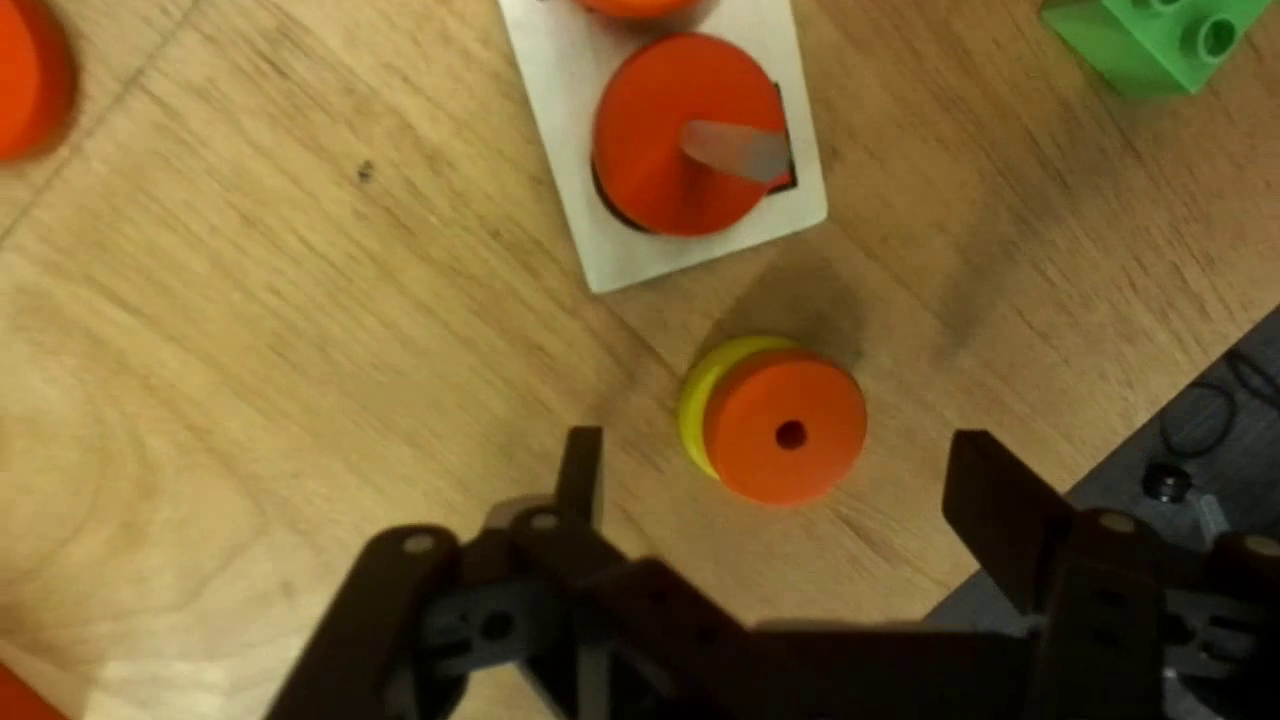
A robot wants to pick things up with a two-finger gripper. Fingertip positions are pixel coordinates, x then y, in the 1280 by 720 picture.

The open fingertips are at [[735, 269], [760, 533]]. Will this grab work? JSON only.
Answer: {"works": true}

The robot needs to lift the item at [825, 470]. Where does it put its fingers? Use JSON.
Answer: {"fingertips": [[662, 486], [861, 324]]}

